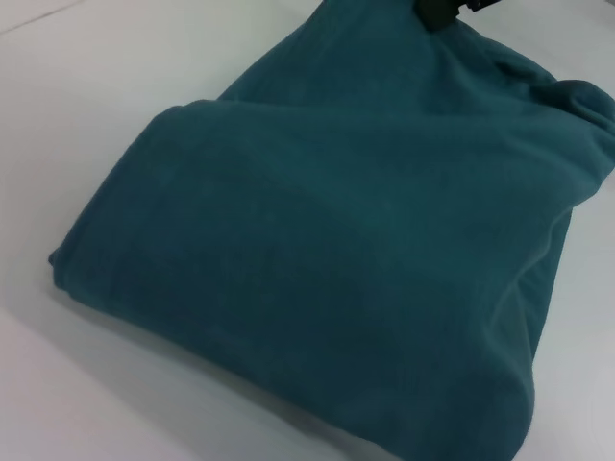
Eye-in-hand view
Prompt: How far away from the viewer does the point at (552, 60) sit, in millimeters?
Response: About 496 mm

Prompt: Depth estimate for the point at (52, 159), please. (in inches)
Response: About 12 in

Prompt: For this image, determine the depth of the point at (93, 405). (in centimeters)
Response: About 22 cm

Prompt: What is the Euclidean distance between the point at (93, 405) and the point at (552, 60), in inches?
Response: About 18 in

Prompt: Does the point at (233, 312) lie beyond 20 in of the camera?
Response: No

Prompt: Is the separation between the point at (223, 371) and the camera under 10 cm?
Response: No

